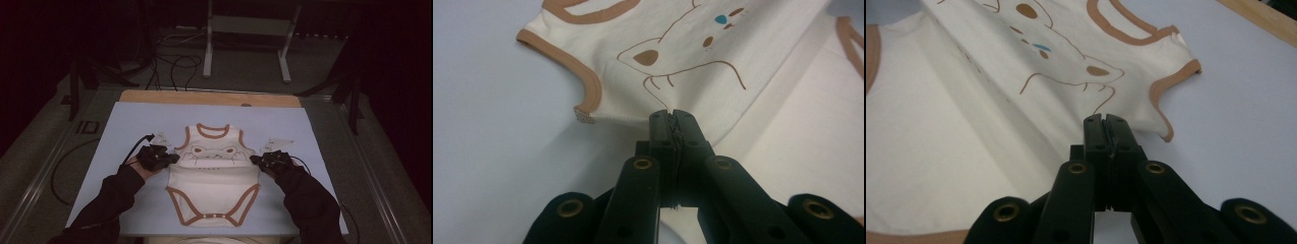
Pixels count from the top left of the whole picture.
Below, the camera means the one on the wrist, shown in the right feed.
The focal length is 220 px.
How much distance separates the camera from point (1007, 176)?
17.2 cm
Depth of point (884, 181) from the viewer?
16.4 cm
For this image, determine the depth of the bodysuit seen at (1034, 65).
16.8 cm
Please tell me the depth of point (927, 129) as seen from the camera.
18.6 cm
What depth does the camera see point (984, 147) at?
18.2 cm
